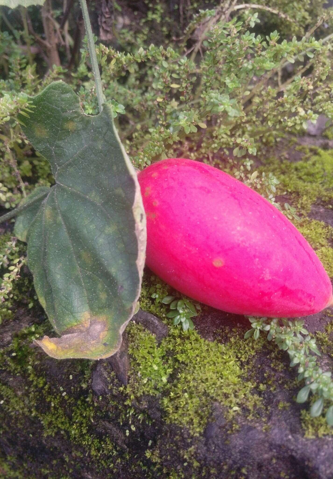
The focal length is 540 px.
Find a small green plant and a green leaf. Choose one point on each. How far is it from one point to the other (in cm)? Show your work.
Small green plant: pixel (182, 310), depth ≈ 14.5 cm
Green leaf: pixel (83, 227), depth ≈ 13.3 cm
Offset across the image ≈ 3.3 cm
Depth offset = 14.5 − 13.3 = 1.2 cm
Total distance = √(offset across the image² + depth offset²) = √(3.3² + 1.2²) = 3.5 cm
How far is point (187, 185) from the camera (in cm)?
13.7
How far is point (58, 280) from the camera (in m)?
0.139
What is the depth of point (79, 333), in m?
0.134
